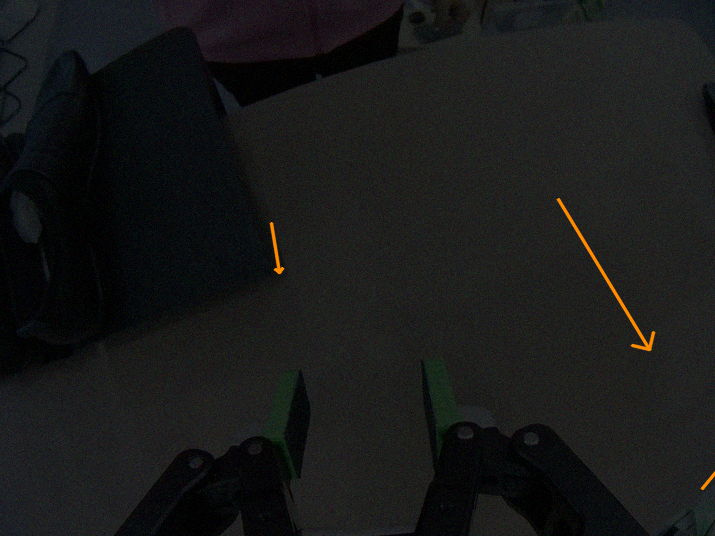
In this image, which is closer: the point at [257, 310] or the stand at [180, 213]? the stand at [180, 213]
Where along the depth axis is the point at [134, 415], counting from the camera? 35.3 centimeters
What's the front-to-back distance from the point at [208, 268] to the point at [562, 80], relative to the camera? 8.7 centimeters
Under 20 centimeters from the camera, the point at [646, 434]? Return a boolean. false
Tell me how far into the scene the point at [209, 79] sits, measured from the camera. 31.3 centimeters
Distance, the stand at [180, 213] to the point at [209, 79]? 12.3 centimeters
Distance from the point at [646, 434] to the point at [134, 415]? 52.0 centimeters
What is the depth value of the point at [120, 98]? 30.5 centimeters
